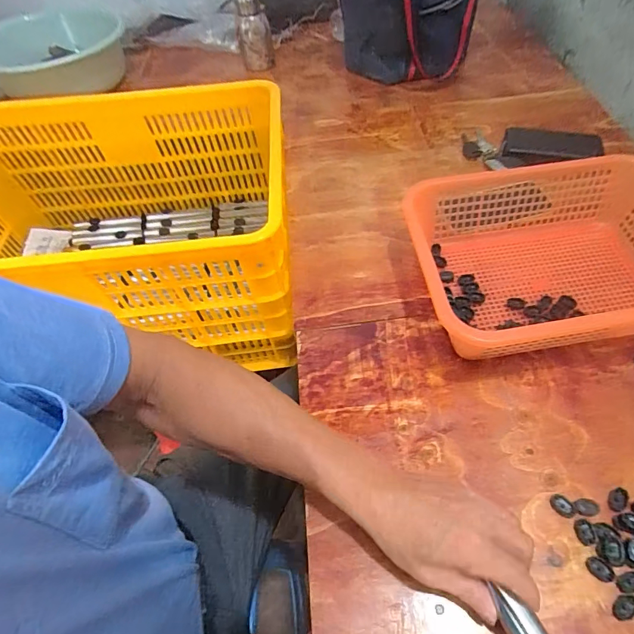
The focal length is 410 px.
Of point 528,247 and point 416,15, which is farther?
point 416,15

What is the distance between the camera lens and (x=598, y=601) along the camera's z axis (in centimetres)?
30.0

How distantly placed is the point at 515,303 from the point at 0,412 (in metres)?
0.493

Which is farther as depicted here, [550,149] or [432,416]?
[550,149]

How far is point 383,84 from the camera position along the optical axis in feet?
2.814

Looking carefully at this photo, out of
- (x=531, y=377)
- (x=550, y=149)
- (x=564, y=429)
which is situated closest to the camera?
(x=564, y=429)

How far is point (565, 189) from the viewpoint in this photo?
0.519 m

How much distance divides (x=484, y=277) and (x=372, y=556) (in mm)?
357

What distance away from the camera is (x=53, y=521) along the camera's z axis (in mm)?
249

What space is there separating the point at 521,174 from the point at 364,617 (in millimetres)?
515

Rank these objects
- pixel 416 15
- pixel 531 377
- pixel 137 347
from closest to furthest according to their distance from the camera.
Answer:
pixel 137 347 < pixel 531 377 < pixel 416 15

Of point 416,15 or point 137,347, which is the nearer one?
point 137,347

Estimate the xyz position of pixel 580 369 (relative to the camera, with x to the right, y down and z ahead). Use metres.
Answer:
(0.299, 0.060, 0.431)

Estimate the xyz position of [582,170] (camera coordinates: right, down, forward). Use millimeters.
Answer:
(343, -187, 505)

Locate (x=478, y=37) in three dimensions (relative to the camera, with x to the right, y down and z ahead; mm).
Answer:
(356, -600, 899)

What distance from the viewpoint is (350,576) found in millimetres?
342

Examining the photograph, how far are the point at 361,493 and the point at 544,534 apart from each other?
0.181 m

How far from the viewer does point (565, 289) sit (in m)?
0.497

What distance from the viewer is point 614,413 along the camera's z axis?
1.290 feet

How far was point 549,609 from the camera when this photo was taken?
11.88 inches

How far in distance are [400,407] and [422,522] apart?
154mm

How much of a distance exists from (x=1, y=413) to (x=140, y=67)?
3.439 ft

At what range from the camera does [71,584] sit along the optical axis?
24.0 cm
